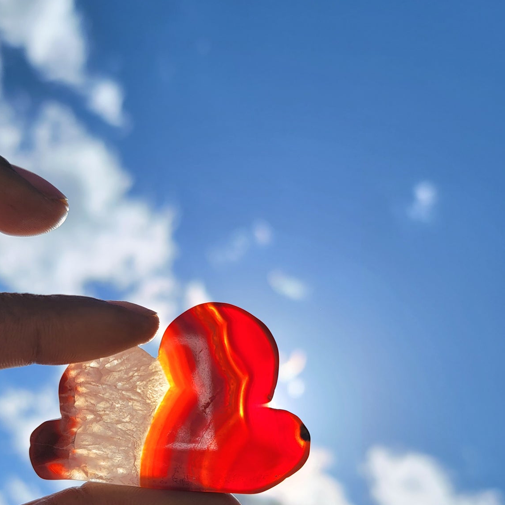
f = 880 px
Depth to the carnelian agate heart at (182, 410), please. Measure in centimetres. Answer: 18.4 cm
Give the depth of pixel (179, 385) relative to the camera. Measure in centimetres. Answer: 18.6 cm
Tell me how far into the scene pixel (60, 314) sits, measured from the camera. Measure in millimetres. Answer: 156 mm
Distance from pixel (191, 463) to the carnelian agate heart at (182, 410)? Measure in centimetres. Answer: 1.2 cm
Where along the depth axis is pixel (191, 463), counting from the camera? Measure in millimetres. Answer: 180 mm
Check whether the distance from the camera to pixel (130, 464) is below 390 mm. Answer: Yes
